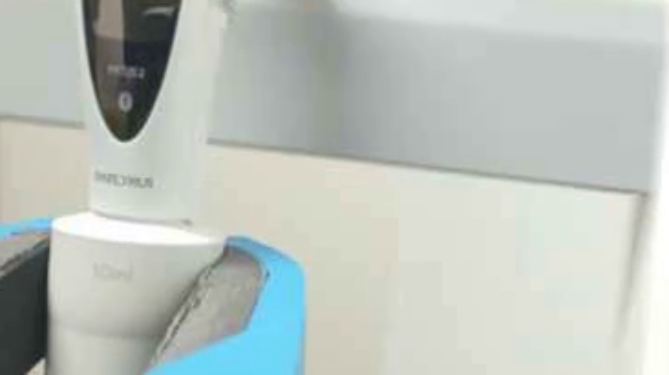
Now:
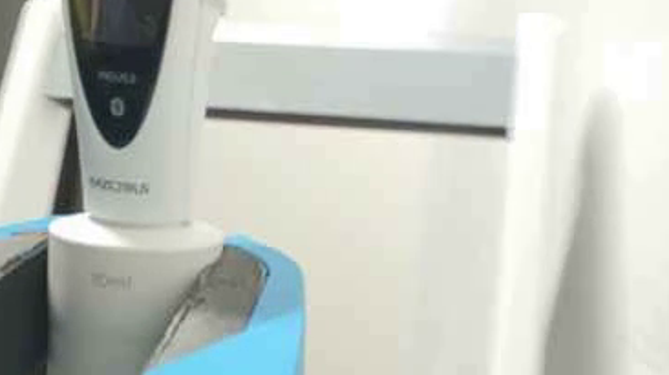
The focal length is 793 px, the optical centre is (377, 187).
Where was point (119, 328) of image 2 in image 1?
moved
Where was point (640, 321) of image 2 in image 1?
out of view
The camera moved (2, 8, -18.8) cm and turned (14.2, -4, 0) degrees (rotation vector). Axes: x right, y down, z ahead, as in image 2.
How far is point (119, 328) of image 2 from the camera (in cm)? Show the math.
In image 1: it moved, so can't triangulate
Depth by eye ≈ 11.9 cm
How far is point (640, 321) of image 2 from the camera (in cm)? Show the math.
In image 1: out of view, so can't triangulate
Depth by eye ≈ 35.2 cm
